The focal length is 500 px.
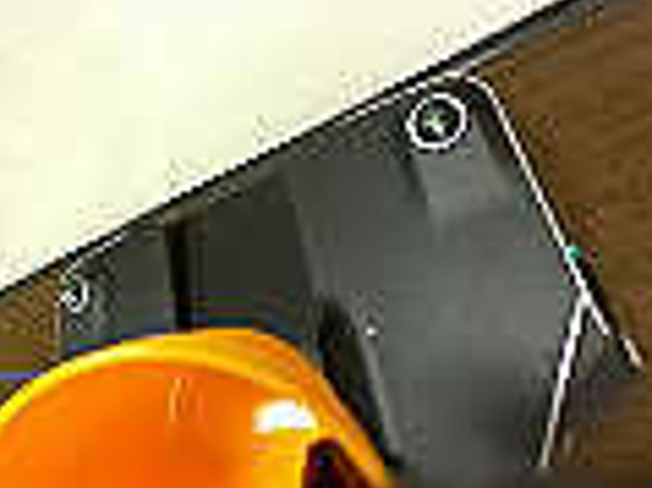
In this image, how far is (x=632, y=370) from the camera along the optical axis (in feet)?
1.517

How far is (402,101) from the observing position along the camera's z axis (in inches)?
20.24

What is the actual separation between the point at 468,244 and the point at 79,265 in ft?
1.820

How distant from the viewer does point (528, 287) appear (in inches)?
17.01

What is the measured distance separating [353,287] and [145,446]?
0.352m

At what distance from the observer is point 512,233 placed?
0.448m

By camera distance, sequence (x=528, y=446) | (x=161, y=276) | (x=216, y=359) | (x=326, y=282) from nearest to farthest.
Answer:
(x=216, y=359)
(x=528, y=446)
(x=326, y=282)
(x=161, y=276)

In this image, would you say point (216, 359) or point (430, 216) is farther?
point (430, 216)

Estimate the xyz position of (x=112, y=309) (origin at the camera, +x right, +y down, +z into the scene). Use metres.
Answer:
(-0.297, 0.092, 0.663)

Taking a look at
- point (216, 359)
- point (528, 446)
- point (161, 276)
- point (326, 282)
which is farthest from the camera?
point (161, 276)

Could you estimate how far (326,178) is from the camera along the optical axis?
21.22 inches

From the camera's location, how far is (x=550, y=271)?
428 mm

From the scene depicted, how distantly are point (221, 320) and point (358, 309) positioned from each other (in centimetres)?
20.7

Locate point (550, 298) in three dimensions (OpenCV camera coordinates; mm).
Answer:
(180, 44, 422)

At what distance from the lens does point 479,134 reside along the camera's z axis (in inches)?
18.80

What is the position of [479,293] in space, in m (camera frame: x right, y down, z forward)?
(0.132, 0.043, 0.448)

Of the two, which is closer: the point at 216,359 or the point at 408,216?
the point at 216,359

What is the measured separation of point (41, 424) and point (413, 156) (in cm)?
42.5

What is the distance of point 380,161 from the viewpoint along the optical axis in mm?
515

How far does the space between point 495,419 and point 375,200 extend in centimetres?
22.5

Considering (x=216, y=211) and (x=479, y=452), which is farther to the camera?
(x=216, y=211)

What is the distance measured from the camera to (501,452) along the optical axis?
0.411 metres

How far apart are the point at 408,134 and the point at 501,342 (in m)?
0.214
